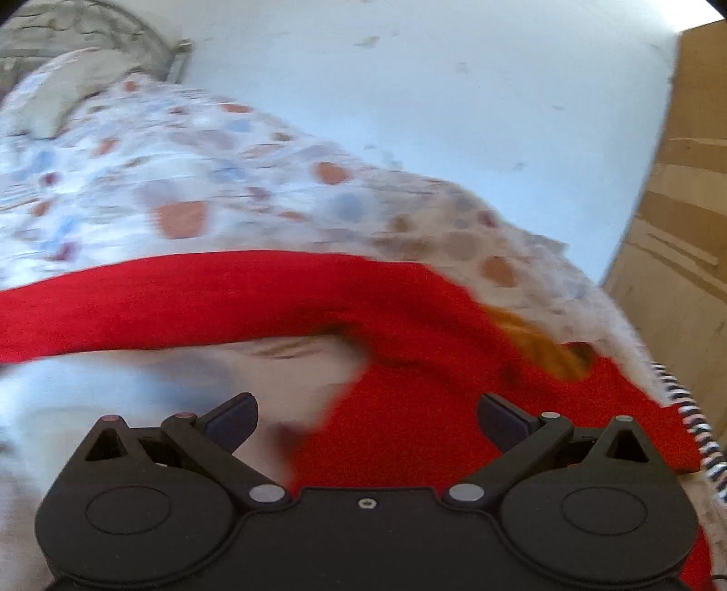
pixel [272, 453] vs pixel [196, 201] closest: pixel [272, 453]
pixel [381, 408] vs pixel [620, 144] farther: pixel [620, 144]
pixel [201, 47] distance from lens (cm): 117
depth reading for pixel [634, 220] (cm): 117
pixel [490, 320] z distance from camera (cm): 32
